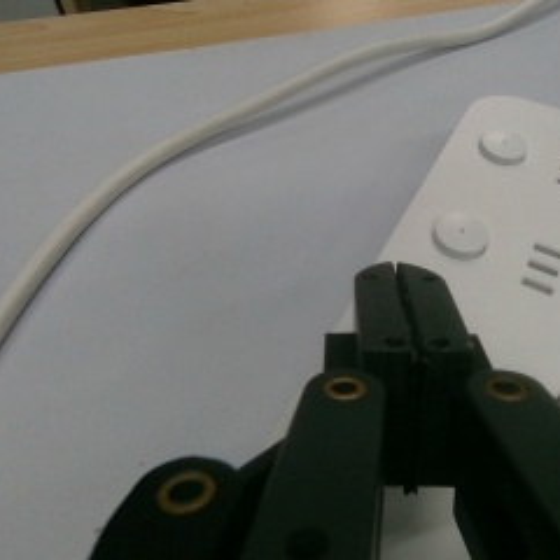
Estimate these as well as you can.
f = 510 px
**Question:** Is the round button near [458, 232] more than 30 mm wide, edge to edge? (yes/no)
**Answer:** No.

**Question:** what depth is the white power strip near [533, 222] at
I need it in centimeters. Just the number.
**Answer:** 13.8

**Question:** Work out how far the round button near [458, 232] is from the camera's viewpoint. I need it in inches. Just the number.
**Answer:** 5.2

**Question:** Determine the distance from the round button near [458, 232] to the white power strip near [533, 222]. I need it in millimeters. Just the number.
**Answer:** 23

